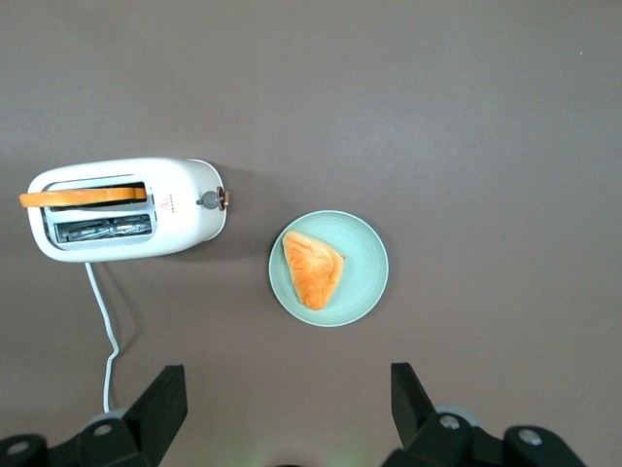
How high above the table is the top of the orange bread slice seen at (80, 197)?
22.7 centimetres

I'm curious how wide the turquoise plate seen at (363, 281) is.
20.1 centimetres

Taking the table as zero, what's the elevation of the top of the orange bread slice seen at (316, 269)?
4.9 centimetres

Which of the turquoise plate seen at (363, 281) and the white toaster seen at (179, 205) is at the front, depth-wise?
The white toaster

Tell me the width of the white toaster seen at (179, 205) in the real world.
12.7 centimetres

